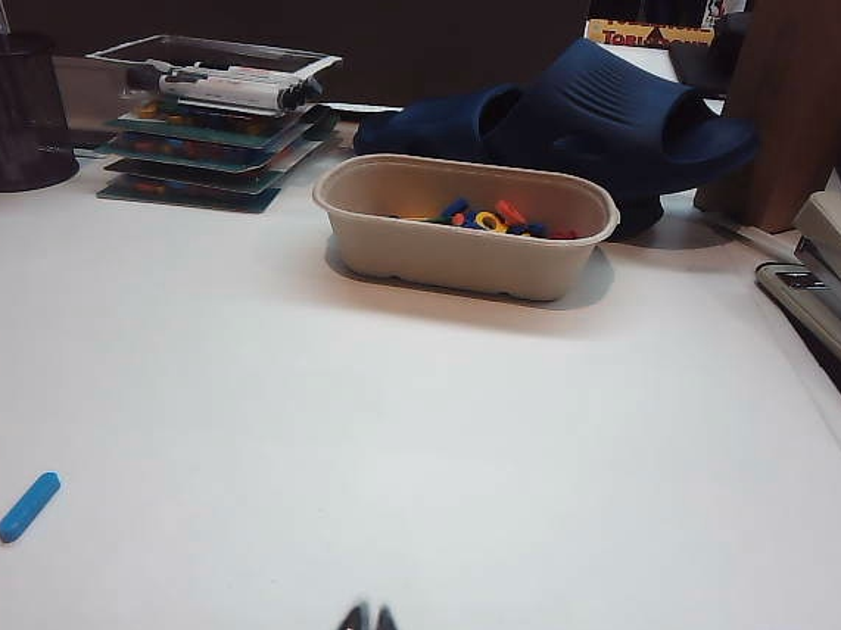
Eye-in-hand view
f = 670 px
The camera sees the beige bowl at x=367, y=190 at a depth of 47.5cm.
